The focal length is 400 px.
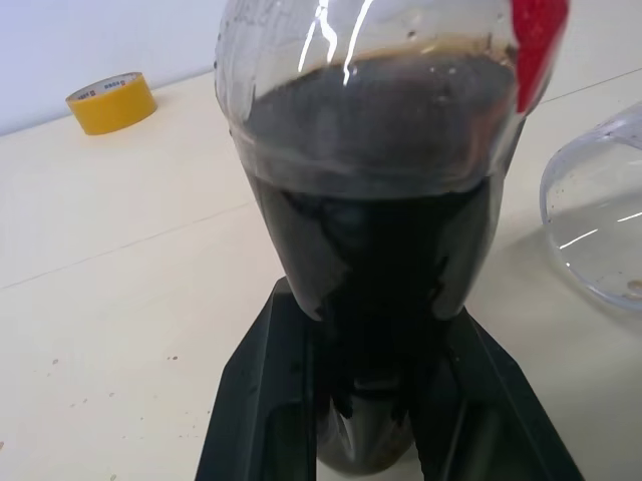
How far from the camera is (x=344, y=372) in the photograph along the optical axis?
0.068 meters

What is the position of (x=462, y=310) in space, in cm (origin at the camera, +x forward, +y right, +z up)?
(8.0, 2.8, -1.4)

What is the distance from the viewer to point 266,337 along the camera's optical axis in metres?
0.069

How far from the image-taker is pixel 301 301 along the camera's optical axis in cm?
6.9

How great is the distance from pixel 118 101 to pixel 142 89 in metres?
0.036

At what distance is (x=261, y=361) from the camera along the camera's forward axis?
0.212ft

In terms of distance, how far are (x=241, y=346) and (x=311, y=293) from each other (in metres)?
0.017

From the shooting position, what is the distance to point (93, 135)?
489mm

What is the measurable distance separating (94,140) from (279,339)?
1.647ft

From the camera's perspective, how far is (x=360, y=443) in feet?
0.257

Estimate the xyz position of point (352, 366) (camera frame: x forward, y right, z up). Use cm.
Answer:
(6.7, 0.5, -2.1)

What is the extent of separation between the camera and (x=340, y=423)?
0.075 m

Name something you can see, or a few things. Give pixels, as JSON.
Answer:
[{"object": "drink", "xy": [380, 130]}, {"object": "glass", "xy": [600, 226]}, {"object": "bottle", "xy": [376, 190]}]

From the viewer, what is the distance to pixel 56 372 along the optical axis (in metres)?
0.187

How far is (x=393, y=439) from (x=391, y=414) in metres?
0.011
